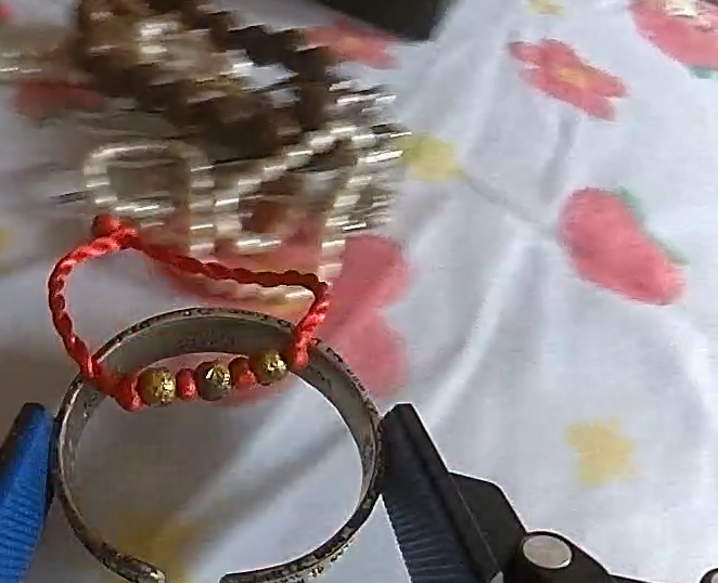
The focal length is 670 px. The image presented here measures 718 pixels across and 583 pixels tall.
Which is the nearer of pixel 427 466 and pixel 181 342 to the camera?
pixel 427 466

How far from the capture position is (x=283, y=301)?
161mm

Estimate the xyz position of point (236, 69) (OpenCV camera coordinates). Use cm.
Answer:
(-3.8, -7.1, 20.4)

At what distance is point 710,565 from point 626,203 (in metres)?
0.126

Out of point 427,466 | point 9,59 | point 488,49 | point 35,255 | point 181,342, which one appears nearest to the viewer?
point 427,466

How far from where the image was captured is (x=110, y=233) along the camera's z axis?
15.4 centimetres

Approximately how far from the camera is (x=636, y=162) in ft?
0.792

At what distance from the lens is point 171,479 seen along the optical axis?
127 mm

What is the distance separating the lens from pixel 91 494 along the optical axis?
0.395 ft

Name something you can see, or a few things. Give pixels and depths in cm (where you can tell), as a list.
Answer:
- red cord bracelet (190,314)
- silver cuff (222,455): 13.3 cm

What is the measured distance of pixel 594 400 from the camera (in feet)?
0.548

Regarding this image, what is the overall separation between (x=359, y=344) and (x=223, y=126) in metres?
0.066

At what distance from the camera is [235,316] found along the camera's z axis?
12.8cm

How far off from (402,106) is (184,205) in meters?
0.095

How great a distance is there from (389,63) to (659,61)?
0.554ft

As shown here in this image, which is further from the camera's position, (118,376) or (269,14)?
(269,14)

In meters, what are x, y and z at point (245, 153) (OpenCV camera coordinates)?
(-0.029, -0.036, 0.169)

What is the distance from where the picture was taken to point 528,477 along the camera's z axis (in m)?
0.149
